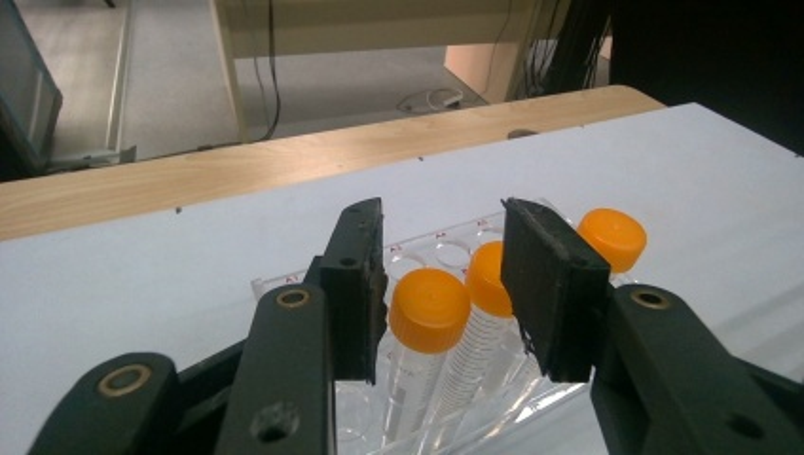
1. Determine whether the orange cap located at (427,317) is wider than 4 centimetres. Yes or no?
No.
2. Say the depth of the orange cap located at (427,317).
10.2 centimetres.
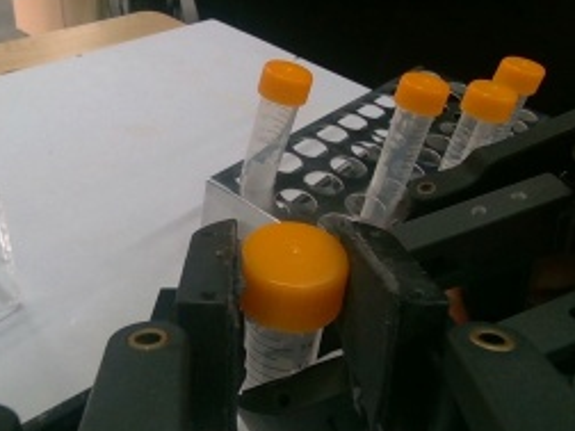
3. Say the depth of the orange cap located at (293,256).
9.6 centimetres.
